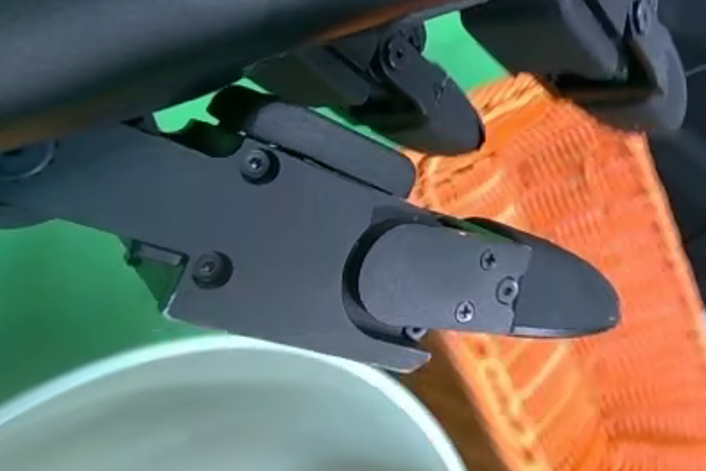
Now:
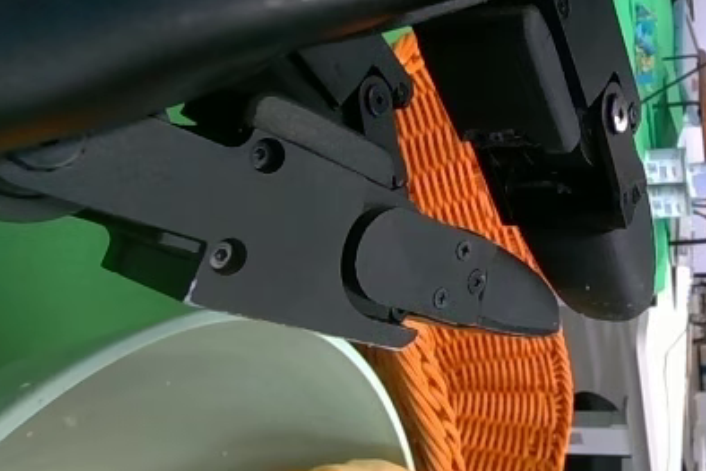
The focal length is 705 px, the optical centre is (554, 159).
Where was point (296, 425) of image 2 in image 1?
[362, 456]
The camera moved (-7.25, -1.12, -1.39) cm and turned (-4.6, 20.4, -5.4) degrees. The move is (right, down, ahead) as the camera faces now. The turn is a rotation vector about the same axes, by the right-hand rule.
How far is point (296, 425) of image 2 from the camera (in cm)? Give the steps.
Same point in image 1: (362, 456)
Lens distortion: small
Corrected for the turn = (362, 456) rotated by (4.6, -20.4, 5.4) degrees = (30, 405)
Disparity in x = 30 - 296 = -266 px
Pixels from centre = 30 - 554 = -524 px
Depth = (focal length * move right - pixels from centre * move ahead) / disparity = (705 * (-7.25) - (-524) * (-1.39)) / (-266) = (-5111.25 - 728.36) / (-266) = -5839.61 / (-266) = 22.0 cm
